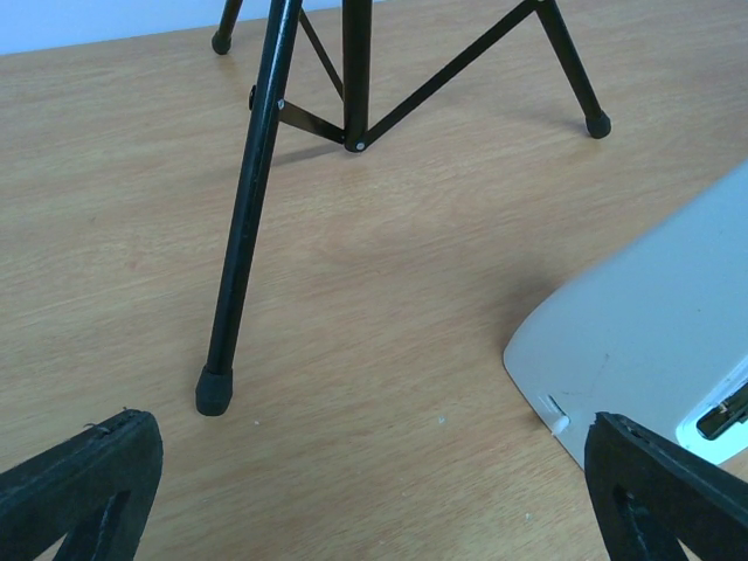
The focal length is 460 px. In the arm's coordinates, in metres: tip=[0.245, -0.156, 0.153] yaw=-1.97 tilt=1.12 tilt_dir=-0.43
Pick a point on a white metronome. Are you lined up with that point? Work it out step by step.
White metronome: pixel (639, 339)
Going straight down, the gripper lands at: (354, 547)
Offset right in the picture ~ 0.110 m
Offset up in the picture ~ 0.063 m
Picture right, in the arm's axes = (cos(yaw), sin(yaw)) = (cos(-1.97), sin(-1.97)) = (-0.389, -0.921)
Picture up, in the arm's axes = (-sin(yaw), cos(yaw)) = (0.921, -0.389)
Move = offset right * picture right + offset up * picture up = 0.110 * (-0.389, -0.921) + 0.063 * (0.921, -0.389) = (0.015, -0.126) m
Target = tip + move = (0.245, -0.156) + (0.015, -0.126) = (0.260, -0.282) m
Length of the move = sqrt(0.015**2 + (-0.126)**2) = 0.127 m
Lined up (within 0.02 m)? 0.127 >= 0.02, so no
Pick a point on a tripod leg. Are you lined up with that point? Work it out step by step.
Tripod leg: pixel (214, 390)
Going straight down, the gripper lands at: (354, 547)
Offset right in the picture ~ -0.075 m
Offset up in the picture ~ 0.066 m
Picture right, in the arm's axes = (cos(yaw), sin(yaw)) = (cos(-1.97), sin(-1.97)) = (-0.389, -0.921)
Picture up, in the arm's axes = (-sin(yaw), cos(yaw)) = (0.921, -0.389)
Move = offset right * picture right + offset up * picture up = -0.075 * (-0.389, -0.921) + 0.066 * (0.921, -0.389) = (0.090, 0.043) m
Target = tip + move = (0.245, -0.156) + (0.090, 0.043) = (0.335, -0.113) m
Length of the move = sqrt(0.090**2 + 0.043**2) = 0.100 m
Lined up (within 0.02 m)? 0.100 >= 0.02, so no
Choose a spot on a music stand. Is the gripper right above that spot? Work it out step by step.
Music stand: pixel (271, 110)
Going straight down, the gripper lands at: (354, 547)
Offset right in the picture ~ -0.047 m
Offset up in the picture ~ 0.154 m
Picture right, in the arm's axes = (cos(yaw), sin(yaw)) = (cos(-1.97), sin(-1.97)) = (-0.389, -0.921)
Picture up, in the arm's axes = (-sin(yaw), cos(yaw)) = (0.921, -0.389)
Move = offset right * picture right + offset up * picture up = -0.047 * (-0.389, -0.921) + 0.154 * (0.921, -0.389) = (0.160, -0.017) m
Target = tip + move = (0.245, -0.156) + (0.160, -0.017) = (0.405, -0.173) m
Length of the move = sqrt(0.160**2 + (-0.017)**2) = 0.161 m
Lined up (within 0.02 m)? 0.161 >= 0.02, so no
